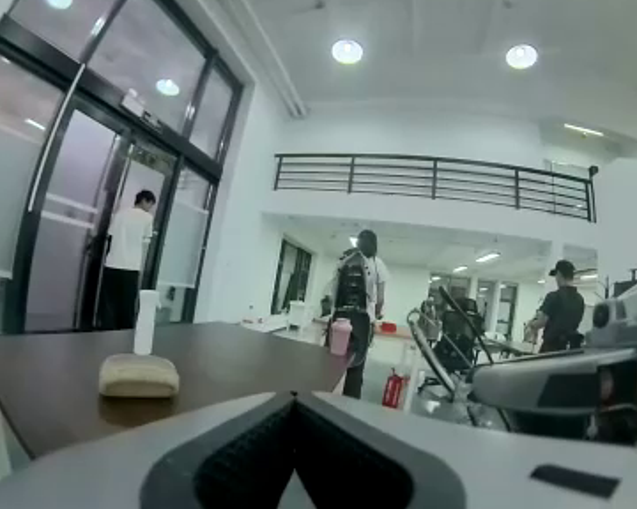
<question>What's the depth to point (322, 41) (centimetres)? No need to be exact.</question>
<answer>392</answer>
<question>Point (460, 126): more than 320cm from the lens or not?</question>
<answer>Yes.</answer>
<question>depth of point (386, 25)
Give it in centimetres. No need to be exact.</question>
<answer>349</answer>
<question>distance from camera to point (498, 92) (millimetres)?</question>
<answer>4153</answer>
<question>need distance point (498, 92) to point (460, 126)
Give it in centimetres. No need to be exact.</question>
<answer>101</answer>
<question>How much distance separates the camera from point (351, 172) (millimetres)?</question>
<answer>4743</answer>
